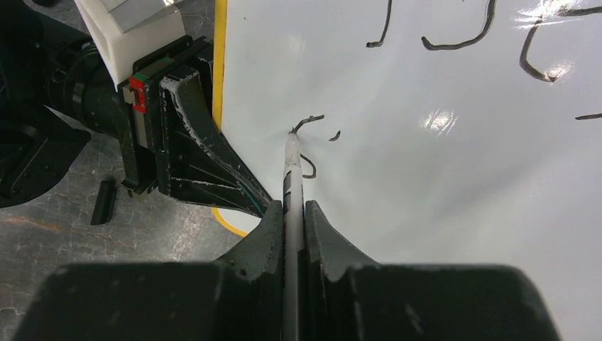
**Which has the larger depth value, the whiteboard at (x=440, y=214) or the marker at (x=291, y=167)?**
whiteboard

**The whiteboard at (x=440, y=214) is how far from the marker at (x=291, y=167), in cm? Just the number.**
9.9

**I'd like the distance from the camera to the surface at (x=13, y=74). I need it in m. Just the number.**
0.168

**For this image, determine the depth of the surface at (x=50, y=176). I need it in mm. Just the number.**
223

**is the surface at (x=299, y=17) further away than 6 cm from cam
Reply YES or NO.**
YES

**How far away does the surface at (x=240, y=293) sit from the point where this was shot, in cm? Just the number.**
3.4

